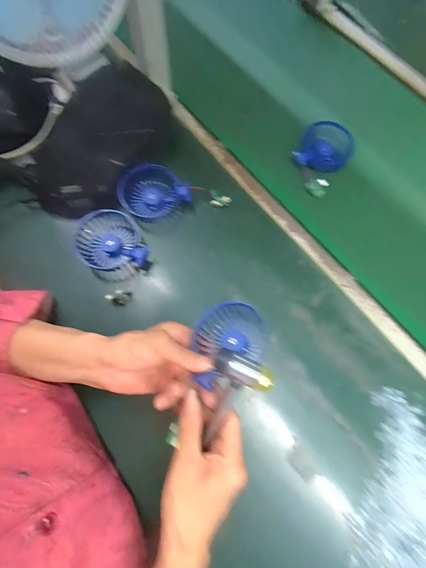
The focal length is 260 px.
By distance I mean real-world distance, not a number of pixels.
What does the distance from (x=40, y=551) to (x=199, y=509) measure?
122 millimetres

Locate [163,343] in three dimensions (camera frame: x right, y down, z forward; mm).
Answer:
(-50, 61, 264)

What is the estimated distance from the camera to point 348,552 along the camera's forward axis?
0.311m

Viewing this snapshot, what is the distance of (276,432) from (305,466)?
5.1cm

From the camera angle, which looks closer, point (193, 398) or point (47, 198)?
point (193, 398)

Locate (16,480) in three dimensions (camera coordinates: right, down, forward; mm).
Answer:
(-158, 158, 210)

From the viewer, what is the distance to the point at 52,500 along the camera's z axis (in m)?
0.220

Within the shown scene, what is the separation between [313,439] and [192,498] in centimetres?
19.4

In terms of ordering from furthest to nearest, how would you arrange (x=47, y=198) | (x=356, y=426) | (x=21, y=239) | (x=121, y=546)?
(x=21, y=239) → (x=47, y=198) → (x=356, y=426) → (x=121, y=546)

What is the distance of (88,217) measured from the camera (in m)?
0.377

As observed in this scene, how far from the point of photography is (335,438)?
340 mm

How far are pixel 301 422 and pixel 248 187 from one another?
14.28 inches

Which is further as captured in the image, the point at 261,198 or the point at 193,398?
the point at 261,198

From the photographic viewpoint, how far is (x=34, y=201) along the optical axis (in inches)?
15.94

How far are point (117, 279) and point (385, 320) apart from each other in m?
0.413

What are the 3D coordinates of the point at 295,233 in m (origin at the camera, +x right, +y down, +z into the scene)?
(0.135, -0.082, 0.424)

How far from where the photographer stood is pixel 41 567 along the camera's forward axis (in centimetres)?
19.2

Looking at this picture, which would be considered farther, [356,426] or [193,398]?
[356,426]

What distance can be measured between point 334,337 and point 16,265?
0.531m

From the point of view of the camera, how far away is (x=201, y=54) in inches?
17.37

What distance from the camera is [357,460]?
0.333m

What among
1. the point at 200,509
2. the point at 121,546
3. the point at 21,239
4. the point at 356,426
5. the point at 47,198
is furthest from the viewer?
the point at 21,239

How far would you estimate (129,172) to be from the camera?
39.8 centimetres
